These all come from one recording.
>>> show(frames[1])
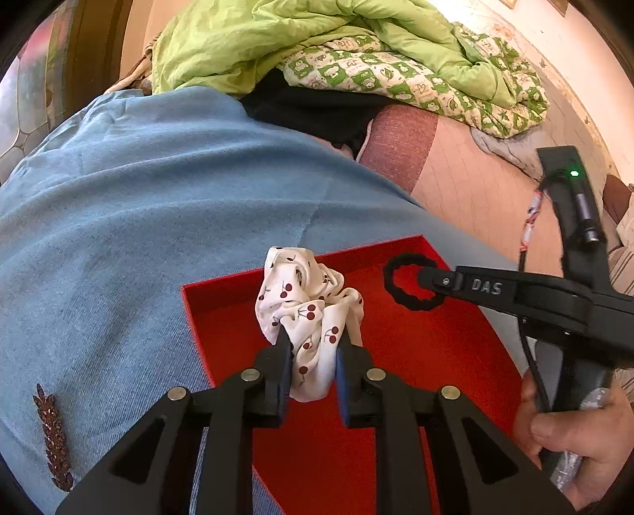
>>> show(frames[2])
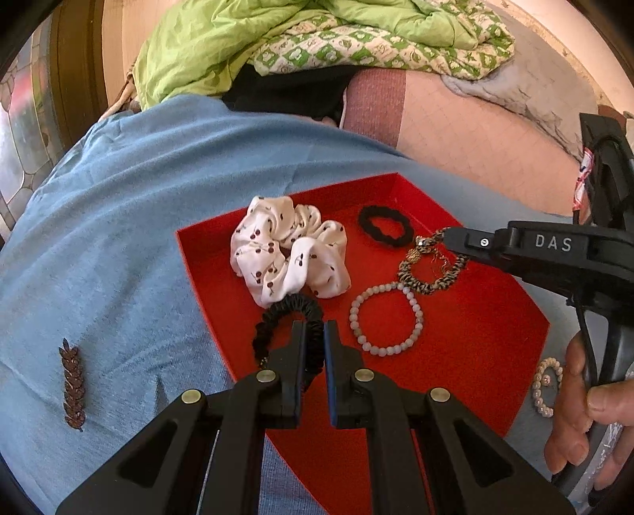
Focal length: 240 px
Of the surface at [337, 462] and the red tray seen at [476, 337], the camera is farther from the red tray seen at [476, 337].
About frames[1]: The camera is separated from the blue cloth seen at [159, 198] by 185 millimetres.
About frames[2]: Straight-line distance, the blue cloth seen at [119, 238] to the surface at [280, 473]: 223 millimetres.
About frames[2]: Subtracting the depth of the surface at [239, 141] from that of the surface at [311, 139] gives 55 millimetres.
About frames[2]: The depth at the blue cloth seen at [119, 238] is 168 millimetres.
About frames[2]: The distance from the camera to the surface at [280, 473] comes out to 97 millimetres.
